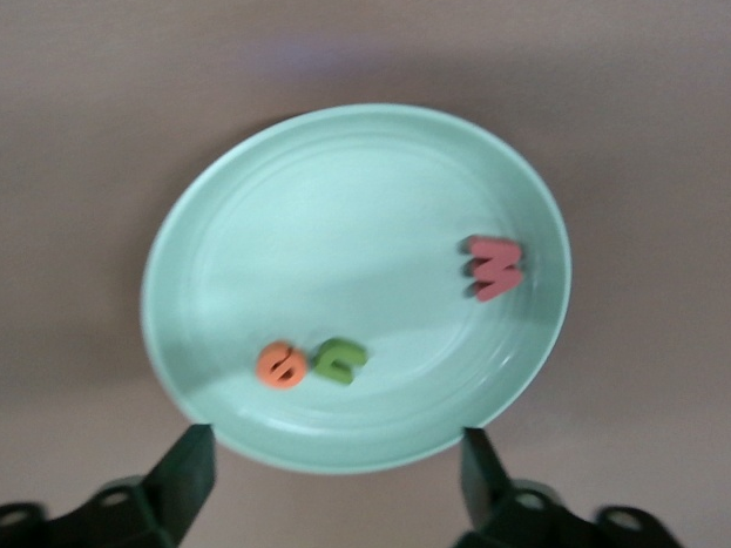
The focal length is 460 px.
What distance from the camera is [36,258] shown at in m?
0.202

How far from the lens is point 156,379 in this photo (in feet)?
0.794

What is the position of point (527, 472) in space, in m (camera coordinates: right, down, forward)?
(0.119, 0.145, 0.329)

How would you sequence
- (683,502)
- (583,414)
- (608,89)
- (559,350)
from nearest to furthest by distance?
1. (608,89)
2. (559,350)
3. (583,414)
4. (683,502)

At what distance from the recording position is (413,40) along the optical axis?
0.185m

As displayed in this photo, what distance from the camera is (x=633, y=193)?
235 mm

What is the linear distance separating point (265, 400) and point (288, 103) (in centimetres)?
15.4

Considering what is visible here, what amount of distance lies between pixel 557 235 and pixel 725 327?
179 millimetres

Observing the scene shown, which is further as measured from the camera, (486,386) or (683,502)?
(683,502)

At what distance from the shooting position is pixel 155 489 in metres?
0.115

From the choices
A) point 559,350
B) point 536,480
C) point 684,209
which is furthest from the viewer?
point 536,480

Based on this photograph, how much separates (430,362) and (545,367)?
8.0 cm

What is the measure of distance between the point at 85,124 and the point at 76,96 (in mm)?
11

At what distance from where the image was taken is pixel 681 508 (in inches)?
15.19

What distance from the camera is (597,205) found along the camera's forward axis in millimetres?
235

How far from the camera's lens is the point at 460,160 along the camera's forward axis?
19.5cm

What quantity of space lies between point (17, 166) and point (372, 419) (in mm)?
211

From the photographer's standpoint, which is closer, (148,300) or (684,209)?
(148,300)

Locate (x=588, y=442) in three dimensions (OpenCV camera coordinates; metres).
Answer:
(0.162, 0.123, 0.325)

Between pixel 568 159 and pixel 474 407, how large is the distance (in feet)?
0.474

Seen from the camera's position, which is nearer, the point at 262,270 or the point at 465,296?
the point at 262,270

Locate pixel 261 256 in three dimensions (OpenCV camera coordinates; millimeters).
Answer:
(-49, -8, 212)

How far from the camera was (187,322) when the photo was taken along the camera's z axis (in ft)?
0.698
